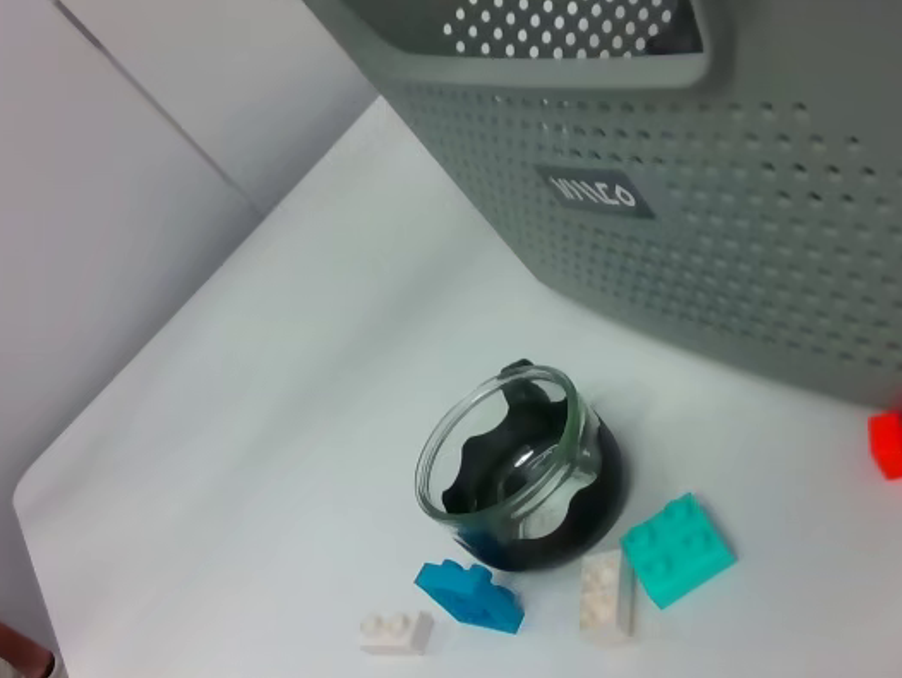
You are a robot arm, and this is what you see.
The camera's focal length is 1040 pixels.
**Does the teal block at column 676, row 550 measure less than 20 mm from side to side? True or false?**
False.

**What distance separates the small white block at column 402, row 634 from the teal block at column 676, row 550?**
~128 mm.

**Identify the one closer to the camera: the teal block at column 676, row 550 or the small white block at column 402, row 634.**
The teal block.

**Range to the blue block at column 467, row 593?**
~390 mm.

